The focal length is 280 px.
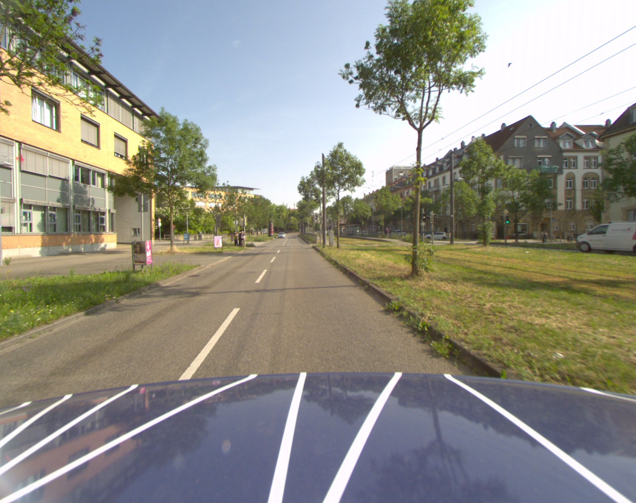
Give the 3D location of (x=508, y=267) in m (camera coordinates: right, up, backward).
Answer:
(7.61, -0.60, -11.85)

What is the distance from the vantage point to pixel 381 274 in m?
9.41

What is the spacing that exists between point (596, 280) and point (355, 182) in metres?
13.6

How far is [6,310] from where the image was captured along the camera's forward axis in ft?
18.8

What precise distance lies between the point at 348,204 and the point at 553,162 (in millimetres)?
38311

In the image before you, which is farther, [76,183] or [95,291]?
[76,183]

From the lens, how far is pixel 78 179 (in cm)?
1879

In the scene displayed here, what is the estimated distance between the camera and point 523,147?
48206 millimetres

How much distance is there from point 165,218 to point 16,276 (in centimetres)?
3766

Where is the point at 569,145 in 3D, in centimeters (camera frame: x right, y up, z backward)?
(4276, 1819, -4933)

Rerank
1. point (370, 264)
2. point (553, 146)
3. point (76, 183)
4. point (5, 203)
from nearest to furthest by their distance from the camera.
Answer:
point (370, 264) < point (5, 203) < point (76, 183) < point (553, 146)

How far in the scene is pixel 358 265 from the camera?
1140cm

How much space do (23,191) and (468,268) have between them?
23.3m

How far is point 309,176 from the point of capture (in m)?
32.2

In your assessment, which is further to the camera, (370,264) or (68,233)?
(68,233)

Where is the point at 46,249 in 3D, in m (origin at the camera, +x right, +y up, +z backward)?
(-16.64, 0.14, -16.32)

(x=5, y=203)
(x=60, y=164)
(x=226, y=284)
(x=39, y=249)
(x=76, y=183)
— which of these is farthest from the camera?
(x=76, y=183)

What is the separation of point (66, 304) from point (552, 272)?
14.7 metres

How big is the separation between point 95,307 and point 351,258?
426 inches

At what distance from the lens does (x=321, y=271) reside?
11481 millimetres

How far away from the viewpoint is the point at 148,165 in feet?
58.7

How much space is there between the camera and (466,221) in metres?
57.5
